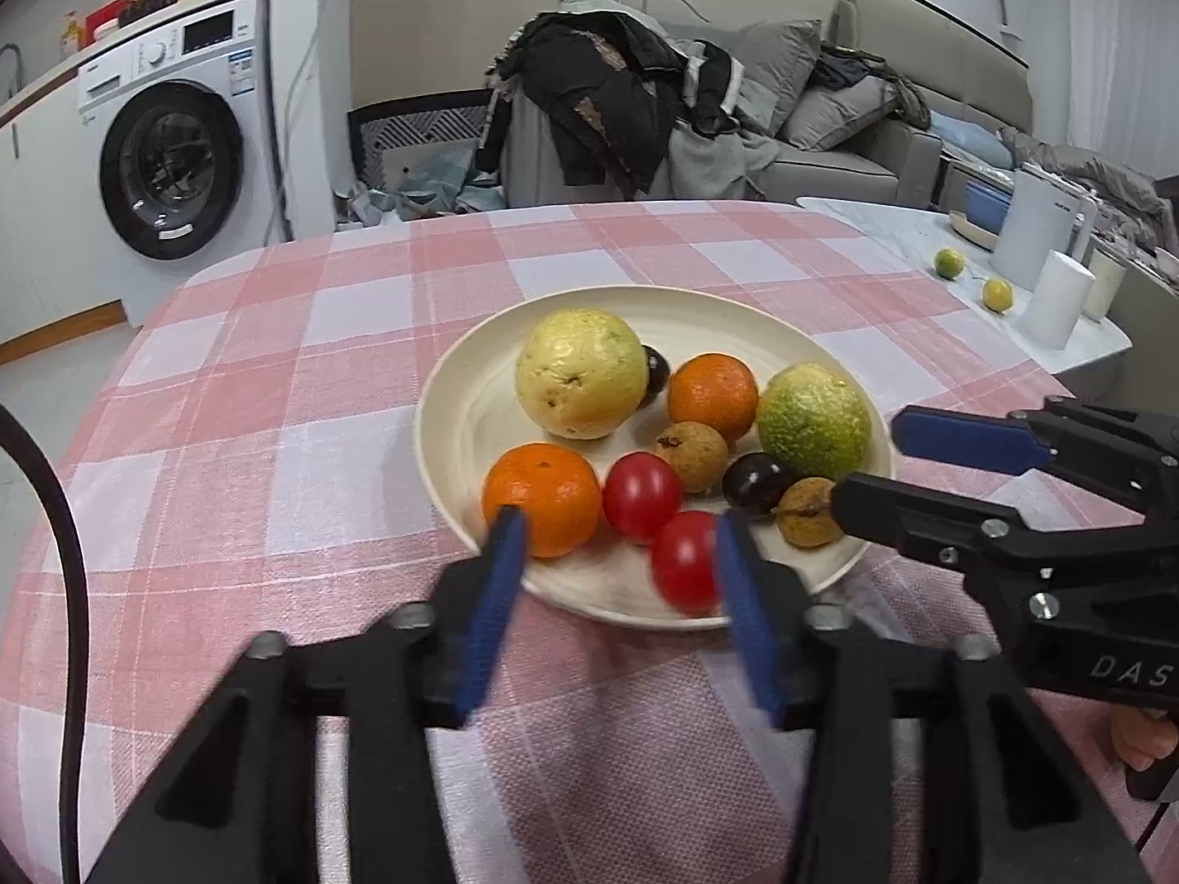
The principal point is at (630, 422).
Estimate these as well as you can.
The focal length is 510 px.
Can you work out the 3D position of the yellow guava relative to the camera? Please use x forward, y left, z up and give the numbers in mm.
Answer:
(183, 14, 4)
